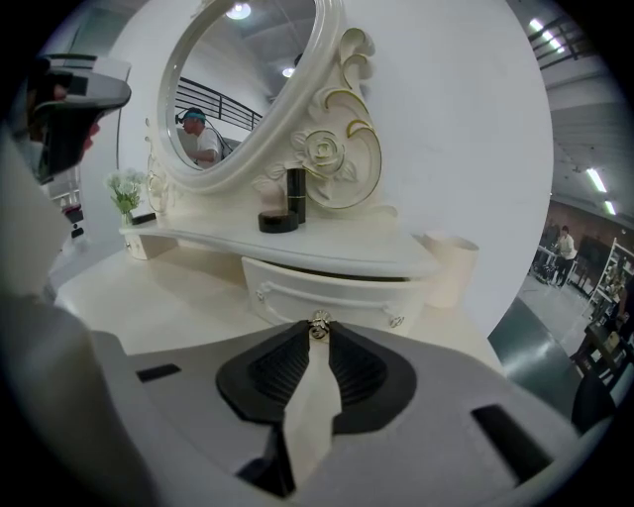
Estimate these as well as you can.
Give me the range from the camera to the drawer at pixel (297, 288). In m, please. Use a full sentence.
From the lens, the drawer at pixel (297, 288) is about 0.126 m away.
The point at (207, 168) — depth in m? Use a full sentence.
The distance between the camera and the point at (207, 168) comes out to 0.238 m.
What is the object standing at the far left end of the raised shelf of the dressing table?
It is a small vase holding white flowers with green stems.
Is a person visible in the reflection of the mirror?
Yes, a person wearing a cap and a white top is visible in the reflection.
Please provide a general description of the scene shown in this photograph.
The photograph shows a white dressing table with carved ornamentation, viewed from just above a grey and black gripper. A few small items rest on the table, and a white wall stands behind it. To the right, a large indoor space with ceiling lights, furniture and people is visible.
